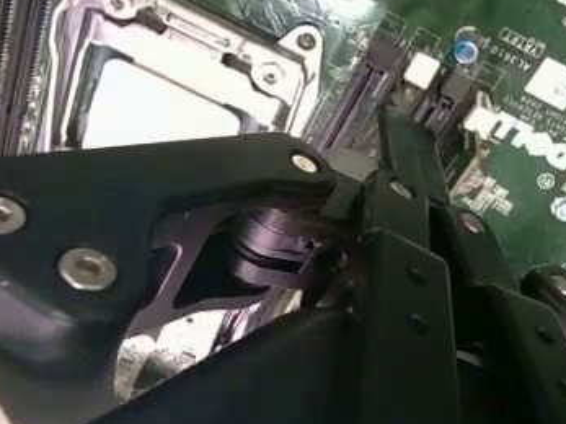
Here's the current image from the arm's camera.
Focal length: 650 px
- the point at column 336, row 80 camera distance: 7.2 inches
- the point at column 499, row 230 camera distance: 7.9 inches
- the point at column 269, row 237 camera distance: 4.5 inches
- the point at column 449, row 307 camera distance: 3.6 inches
- the point at column 389, row 5 camera distance: 6.6 inches
- the point at column 134, row 110 camera distance: 7.8 inches
- straight-line distance the point at column 449, row 307 to the point at column 269, row 237: 1.4 inches
- distance from camera to the point at column 93, row 113: 7.9 inches
